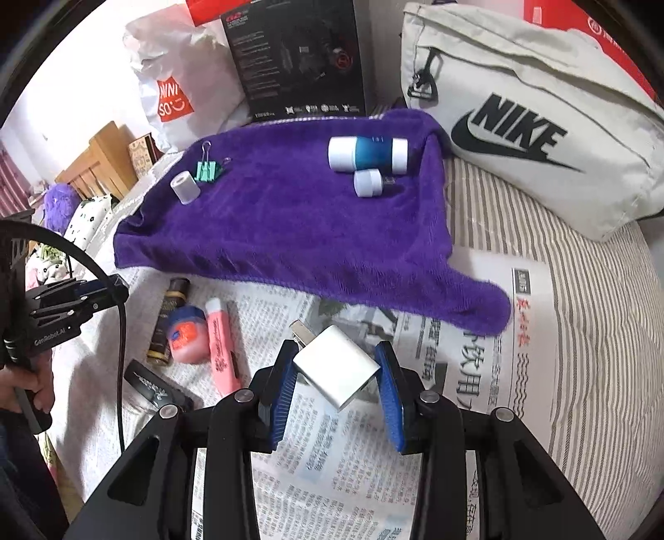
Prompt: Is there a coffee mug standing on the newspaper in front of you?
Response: No, there is no coffee mug on the newspaper.

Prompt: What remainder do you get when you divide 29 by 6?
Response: Dividing 29 by 6 leaves a remainder of 5.

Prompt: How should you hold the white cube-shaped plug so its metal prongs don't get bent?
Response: Gently, by its flat plastic sides

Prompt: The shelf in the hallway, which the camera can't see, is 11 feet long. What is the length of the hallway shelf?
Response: 11 feet

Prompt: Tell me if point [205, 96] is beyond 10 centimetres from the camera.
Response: Yes.

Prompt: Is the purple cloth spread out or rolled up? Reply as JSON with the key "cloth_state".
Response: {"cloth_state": "spread out"}

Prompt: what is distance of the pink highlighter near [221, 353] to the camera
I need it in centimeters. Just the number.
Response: 15.0

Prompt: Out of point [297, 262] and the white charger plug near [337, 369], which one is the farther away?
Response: point [297, 262]

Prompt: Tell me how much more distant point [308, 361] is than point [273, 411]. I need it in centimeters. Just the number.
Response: 3.2

